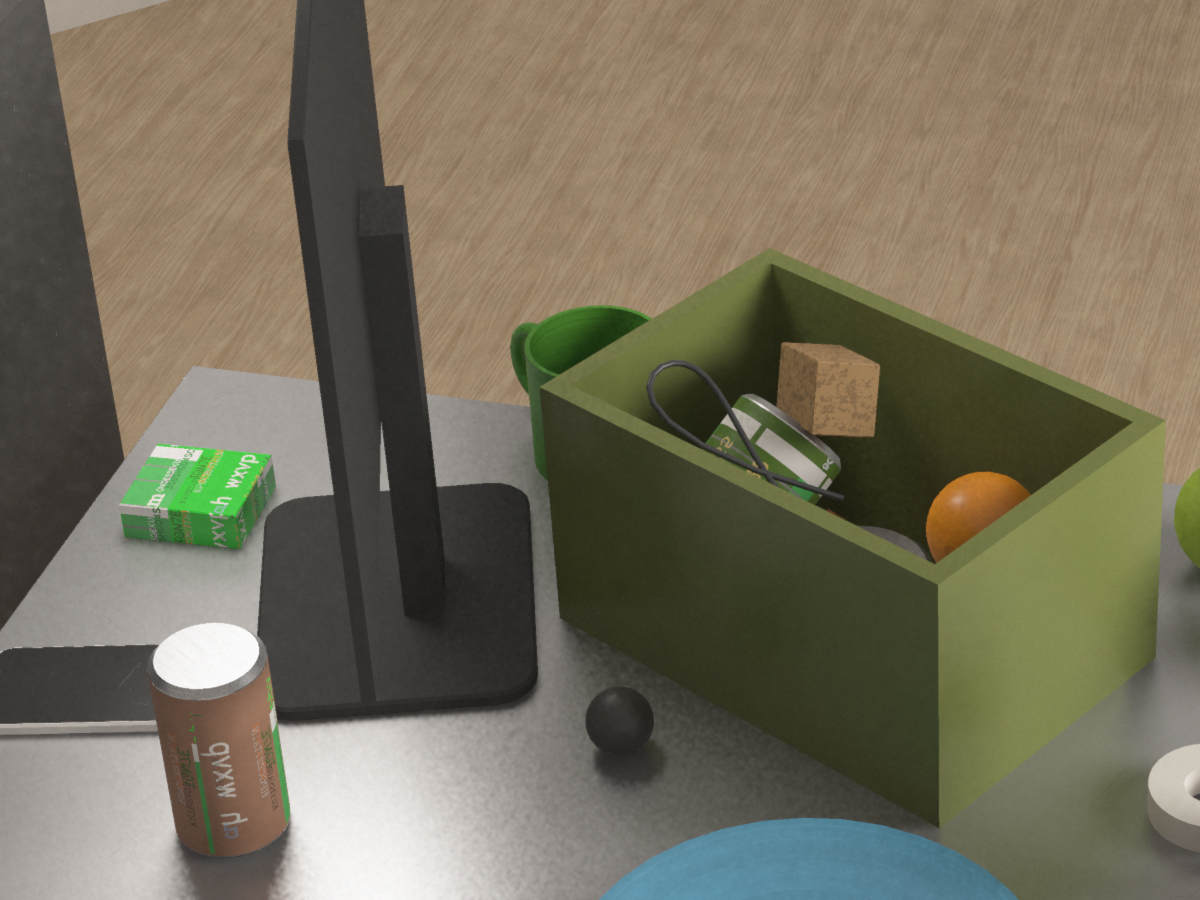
[request] For this image, determine the depth of the ball located at [619, 721]. [meters]
[reply] 1.88 m
[request] What's the distance from my viewpoint to the can located at [219, 739]? [meters]
[reply] 1.80 m
[request] So how far away from us is the point at [392, 239] in this picture? [meters]
[reply] 1.86 m
[request] I want the one farther from the camera, the point at [872, 175] or the box located at [828, 389].
[reply] The point at [872, 175]
[request] depth of the monitor located at [367, 381]
[meters]
[reply] 1.86 m
[request] how far away is the point at [266, 527] from the camera in this shot
[meters]
[reply] 2.10 m
[request] Quick one: depth of the point at [315, 501]? [meters]
[reply] 2.12 m
[request] From the camera, how far is the point at [201, 65]? [meters]
[reply] 4.67 m
